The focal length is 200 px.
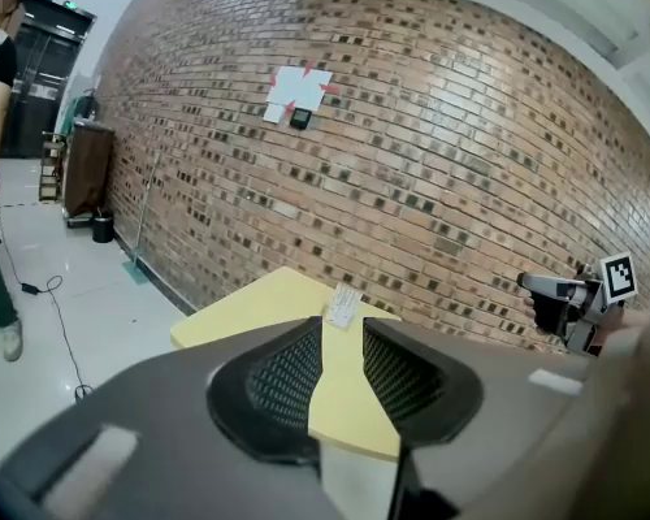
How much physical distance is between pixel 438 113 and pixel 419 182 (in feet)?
1.044

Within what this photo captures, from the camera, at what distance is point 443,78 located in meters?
0.528

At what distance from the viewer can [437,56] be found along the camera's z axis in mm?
497

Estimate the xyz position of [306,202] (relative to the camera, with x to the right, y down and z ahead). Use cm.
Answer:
(-8.7, -26.0, 85.2)

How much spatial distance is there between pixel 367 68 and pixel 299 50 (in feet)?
1.266

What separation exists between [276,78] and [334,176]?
622mm

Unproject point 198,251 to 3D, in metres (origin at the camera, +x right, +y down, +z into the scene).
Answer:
(-0.792, -0.032, 1.121)

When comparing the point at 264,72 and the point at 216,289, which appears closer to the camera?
the point at 264,72

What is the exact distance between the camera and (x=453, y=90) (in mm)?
535

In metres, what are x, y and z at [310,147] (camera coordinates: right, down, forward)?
(-0.073, -0.499, 0.778)

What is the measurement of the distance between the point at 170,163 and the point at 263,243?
36.28 inches

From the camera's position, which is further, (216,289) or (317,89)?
(216,289)

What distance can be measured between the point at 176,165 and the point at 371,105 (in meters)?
1.248

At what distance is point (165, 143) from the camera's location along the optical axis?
1.018m

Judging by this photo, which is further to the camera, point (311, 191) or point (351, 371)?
point (311, 191)

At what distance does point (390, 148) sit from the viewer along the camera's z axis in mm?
691

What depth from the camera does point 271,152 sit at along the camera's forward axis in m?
0.833

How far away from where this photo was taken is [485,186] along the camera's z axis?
0.623 meters

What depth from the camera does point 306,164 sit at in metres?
0.804

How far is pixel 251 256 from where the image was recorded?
3.315 feet

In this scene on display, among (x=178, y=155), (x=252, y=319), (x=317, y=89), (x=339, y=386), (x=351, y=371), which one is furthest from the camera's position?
(x=178, y=155)

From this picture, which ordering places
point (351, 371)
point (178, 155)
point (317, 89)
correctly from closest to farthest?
point (351, 371) → point (317, 89) → point (178, 155)

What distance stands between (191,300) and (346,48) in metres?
1.775
